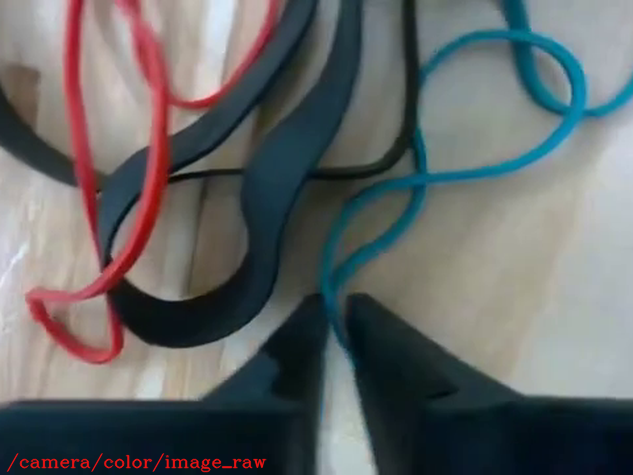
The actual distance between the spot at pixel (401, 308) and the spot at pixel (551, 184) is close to 5 cm.
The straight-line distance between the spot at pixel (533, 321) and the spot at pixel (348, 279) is 5 cm.
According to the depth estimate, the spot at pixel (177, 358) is 12 cm from the camera.
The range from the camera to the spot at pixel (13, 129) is 10 cm.
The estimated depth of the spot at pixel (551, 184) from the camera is 10 cm.
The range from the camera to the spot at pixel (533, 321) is 11 cm.
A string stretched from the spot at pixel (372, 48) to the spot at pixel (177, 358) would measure 9 cm.
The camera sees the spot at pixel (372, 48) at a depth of 9 cm.
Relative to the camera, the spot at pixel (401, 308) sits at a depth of 11 cm.
